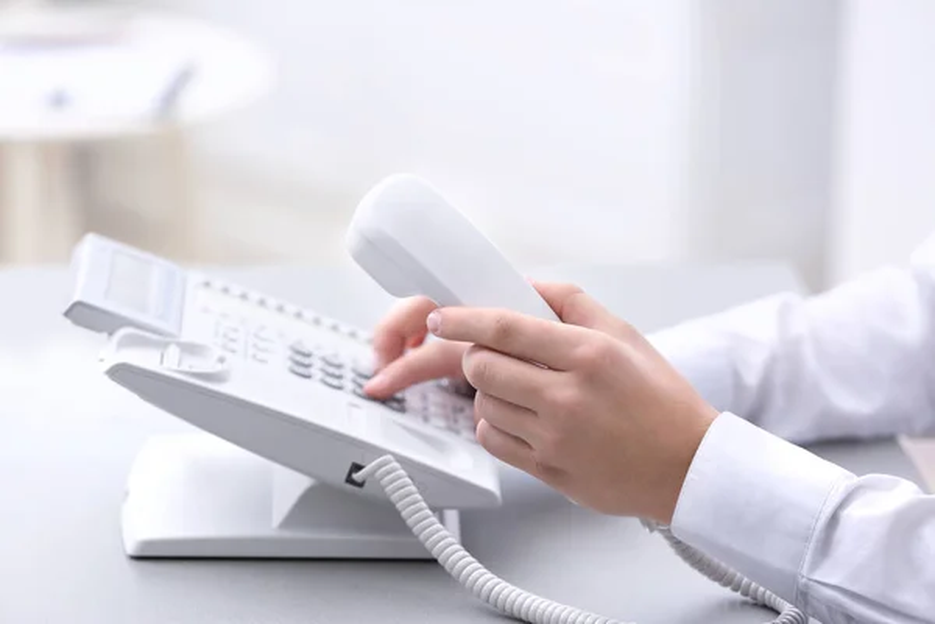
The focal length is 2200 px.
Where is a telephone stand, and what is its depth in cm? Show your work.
Position in the image: (251, 509)
Endpoints: (127, 490), (457, 537)
Apparent size = √((457 - 127)² + (537 - 490)²) = 333 px
Physical size ≈ 14.5 cm
Depth = focal length · physical size / apparent size = 2200 · 14.5 / 333 = 95.8 cm
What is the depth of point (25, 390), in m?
1.106
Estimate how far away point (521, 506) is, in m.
1.004
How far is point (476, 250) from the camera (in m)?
0.937
